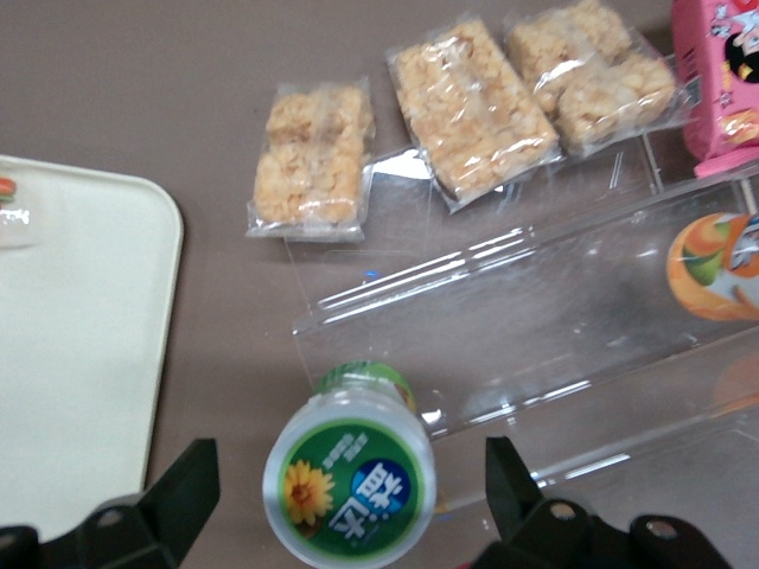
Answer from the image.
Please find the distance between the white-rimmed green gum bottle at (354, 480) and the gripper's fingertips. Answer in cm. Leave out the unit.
1.6
